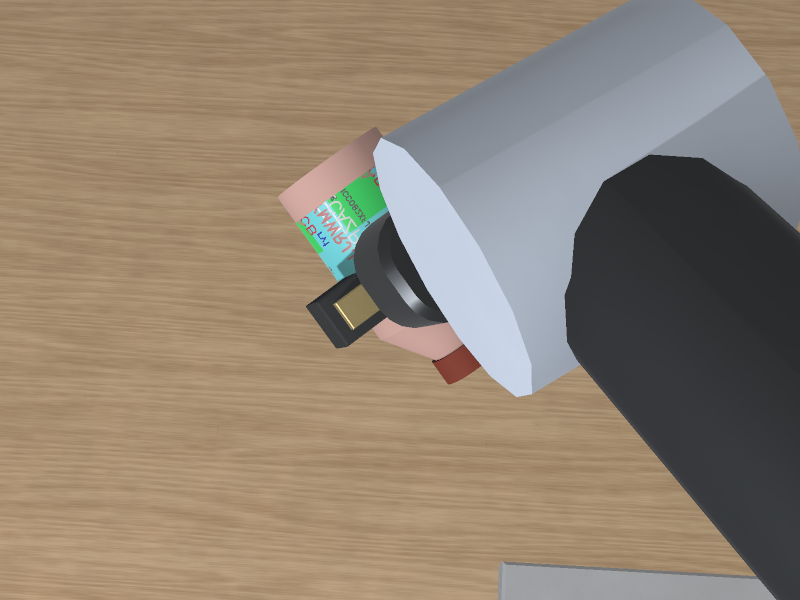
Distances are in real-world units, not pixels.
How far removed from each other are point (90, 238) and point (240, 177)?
0.209 m

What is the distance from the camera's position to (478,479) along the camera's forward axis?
5.138 feet

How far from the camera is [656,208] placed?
33.5cm

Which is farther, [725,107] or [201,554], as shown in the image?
[201,554]

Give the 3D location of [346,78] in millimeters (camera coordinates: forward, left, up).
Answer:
(1734, 72, 299)

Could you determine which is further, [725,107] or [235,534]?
[235,534]

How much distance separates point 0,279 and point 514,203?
1.403 meters

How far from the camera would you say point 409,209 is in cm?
38.8

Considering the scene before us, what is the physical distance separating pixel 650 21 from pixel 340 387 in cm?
125.5

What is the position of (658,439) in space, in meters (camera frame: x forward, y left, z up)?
(0.325, -0.065, -0.035)

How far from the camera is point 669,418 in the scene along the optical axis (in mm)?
316

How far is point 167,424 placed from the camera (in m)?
1.582

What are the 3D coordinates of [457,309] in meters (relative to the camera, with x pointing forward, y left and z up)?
(0.400, -0.018, -0.003)

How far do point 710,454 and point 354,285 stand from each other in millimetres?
278

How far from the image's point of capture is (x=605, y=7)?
5.822 feet

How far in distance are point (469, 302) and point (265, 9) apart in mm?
1456

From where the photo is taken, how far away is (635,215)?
1.100 feet

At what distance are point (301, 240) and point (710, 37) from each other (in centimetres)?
131.9

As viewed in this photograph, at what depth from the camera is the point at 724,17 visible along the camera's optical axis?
177.2 cm

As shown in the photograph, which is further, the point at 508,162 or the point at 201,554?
the point at 201,554

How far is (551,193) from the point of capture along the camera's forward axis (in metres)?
0.343
